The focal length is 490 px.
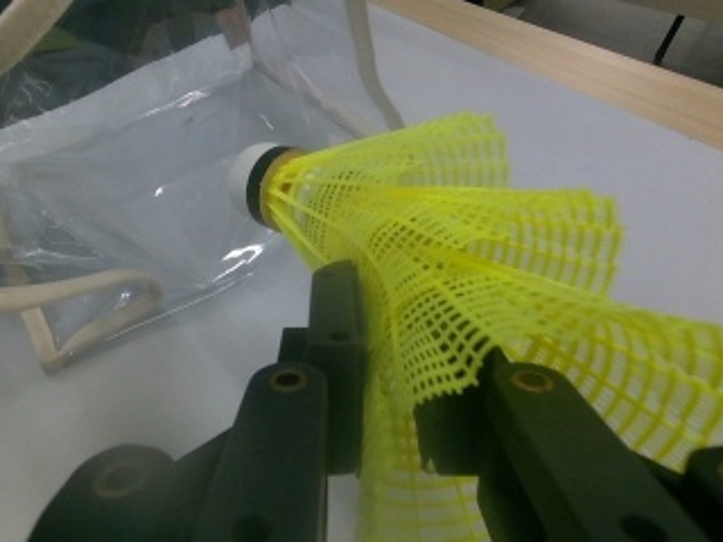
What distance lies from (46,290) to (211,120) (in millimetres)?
229

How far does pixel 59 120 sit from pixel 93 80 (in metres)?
0.05

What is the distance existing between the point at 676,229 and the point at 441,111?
17.1 centimetres

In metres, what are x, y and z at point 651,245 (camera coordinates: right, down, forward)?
(0.154, -0.014, 0.268)

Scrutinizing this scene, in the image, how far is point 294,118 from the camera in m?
0.37

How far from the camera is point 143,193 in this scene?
12.98 inches

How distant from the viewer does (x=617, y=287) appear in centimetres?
25.2

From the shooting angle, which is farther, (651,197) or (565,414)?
(651,197)

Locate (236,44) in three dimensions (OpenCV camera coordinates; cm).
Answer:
(-10.5, -18.9, 40.2)

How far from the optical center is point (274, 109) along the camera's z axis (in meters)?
0.38

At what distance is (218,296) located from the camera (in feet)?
0.88

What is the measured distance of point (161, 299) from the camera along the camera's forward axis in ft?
0.87

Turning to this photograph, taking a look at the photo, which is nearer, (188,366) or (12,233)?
(188,366)

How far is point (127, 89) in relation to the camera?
42.5 centimetres

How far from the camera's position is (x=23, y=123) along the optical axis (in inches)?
16.10

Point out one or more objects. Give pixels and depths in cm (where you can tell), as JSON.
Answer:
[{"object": "bag", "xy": [118, 193], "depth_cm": 33.3}, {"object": "shuttlecock", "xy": [491, 249]}]

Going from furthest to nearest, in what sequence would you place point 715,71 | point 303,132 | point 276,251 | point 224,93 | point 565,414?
point 715,71 > point 224,93 > point 303,132 > point 276,251 > point 565,414
